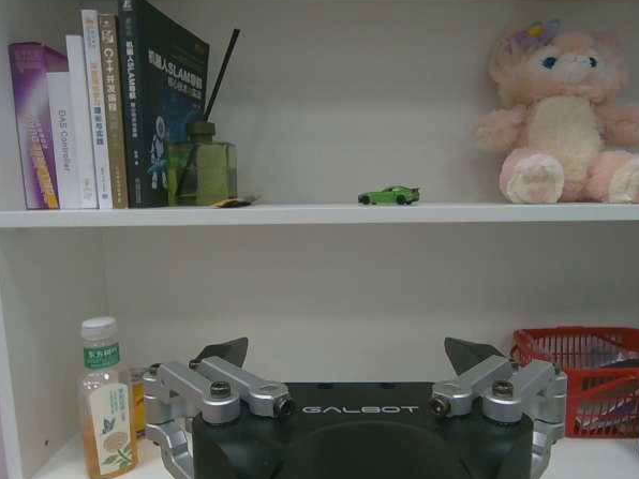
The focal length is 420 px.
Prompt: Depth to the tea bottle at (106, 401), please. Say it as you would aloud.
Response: Fifty-two centimetres.

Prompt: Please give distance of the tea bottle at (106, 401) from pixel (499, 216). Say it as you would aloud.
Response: Fifty-three centimetres.

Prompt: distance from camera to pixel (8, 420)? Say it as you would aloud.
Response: Fifty-one centimetres.

